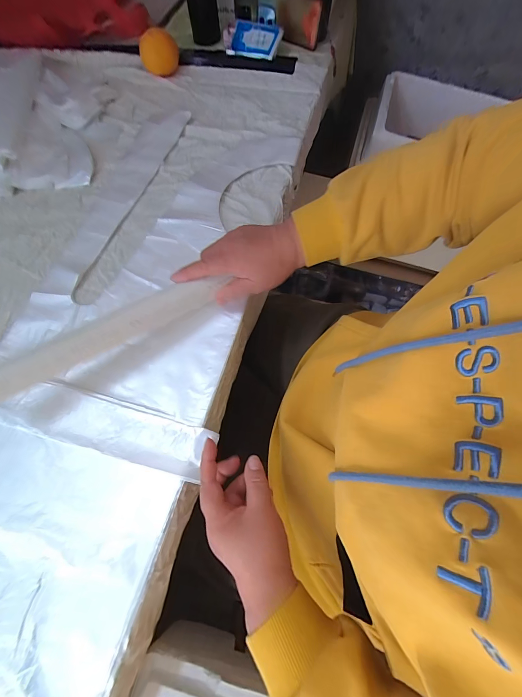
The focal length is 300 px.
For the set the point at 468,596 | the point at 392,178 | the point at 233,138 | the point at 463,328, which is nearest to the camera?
the point at 468,596

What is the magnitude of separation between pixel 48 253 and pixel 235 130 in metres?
0.388

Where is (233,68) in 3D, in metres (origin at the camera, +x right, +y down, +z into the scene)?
(-0.055, -0.555, 0.591)

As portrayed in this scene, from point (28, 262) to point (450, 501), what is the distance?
1.918 ft

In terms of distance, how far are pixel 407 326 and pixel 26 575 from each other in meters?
0.443

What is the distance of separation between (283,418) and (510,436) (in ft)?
0.792

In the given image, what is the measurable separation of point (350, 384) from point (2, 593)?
1.325 feet

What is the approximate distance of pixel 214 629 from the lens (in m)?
0.435

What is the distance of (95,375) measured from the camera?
381mm

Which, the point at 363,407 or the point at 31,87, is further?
the point at 31,87

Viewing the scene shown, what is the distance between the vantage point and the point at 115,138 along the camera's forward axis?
544mm

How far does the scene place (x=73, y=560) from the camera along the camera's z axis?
0.309 meters

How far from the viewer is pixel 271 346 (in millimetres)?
528

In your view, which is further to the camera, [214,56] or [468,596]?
[214,56]

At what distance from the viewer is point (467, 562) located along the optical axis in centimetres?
14.4

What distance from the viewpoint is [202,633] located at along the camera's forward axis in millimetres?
425

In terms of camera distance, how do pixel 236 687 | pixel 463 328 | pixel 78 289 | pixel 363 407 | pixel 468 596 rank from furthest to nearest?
1. pixel 78 289
2. pixel 236 687
3. pixel 363 407
4. pixel 463 328
5. pixel 468 596

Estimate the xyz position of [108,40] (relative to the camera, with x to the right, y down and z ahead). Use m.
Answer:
(-0.320, -0.646, 0.624)

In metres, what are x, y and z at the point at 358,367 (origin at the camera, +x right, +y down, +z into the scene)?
(0.089, 0.018, 0.273)

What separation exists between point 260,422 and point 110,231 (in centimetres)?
39.8

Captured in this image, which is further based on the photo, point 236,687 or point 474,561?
point 236,687

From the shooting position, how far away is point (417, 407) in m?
0.211

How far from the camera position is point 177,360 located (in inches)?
15.19
